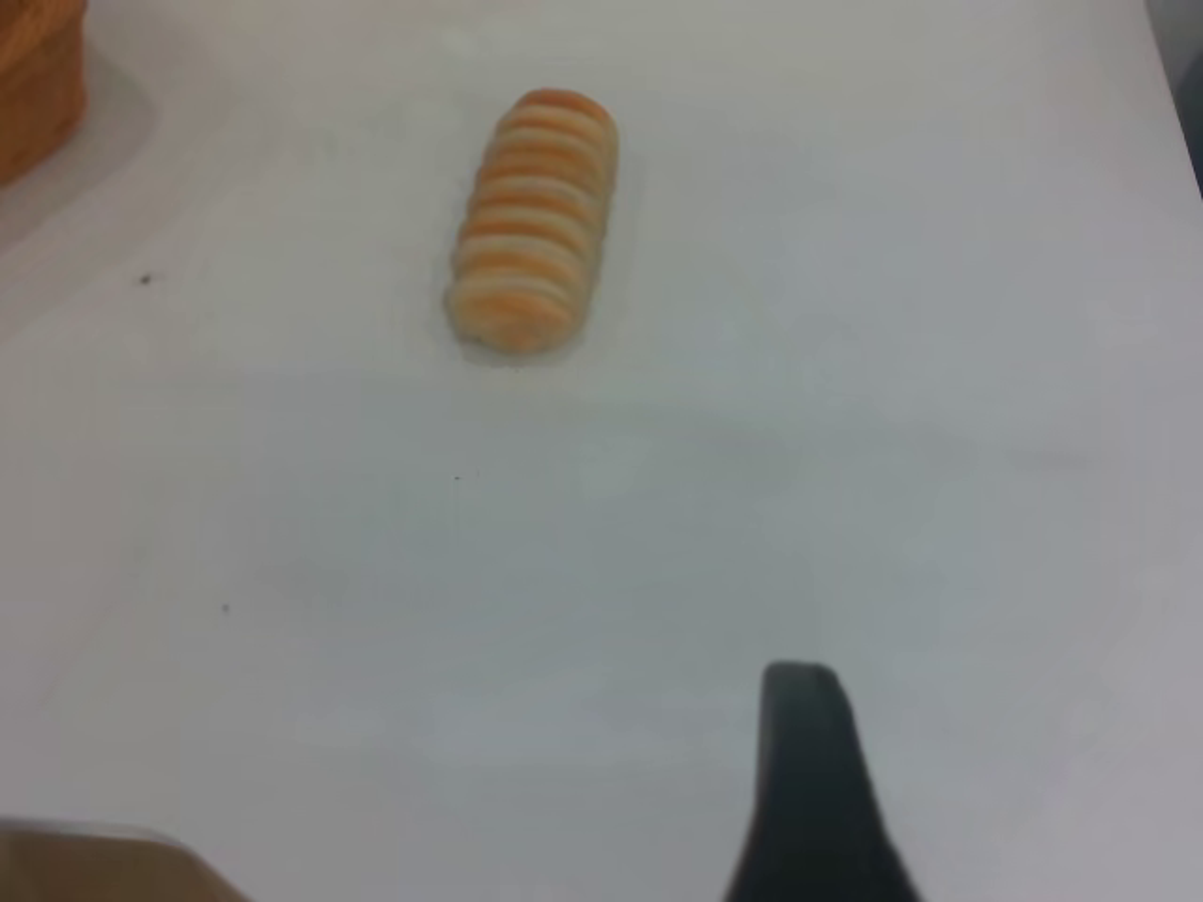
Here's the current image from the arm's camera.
<question>Quick one: in the image, is the bread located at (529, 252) right of the wicker or left of it?
[A] right
[B] left</question>
<answer>A</answer>
<question>Considering only the vertical axis of the image, is the wicker down or up from the bread?
[A] down
[B] up</question>
<answer>B</answer>
<question>Is a gripper opening of 10 centimetres too small to fit around the bread?
[A] Yes
[B] No</question>
<answer>B</answer>
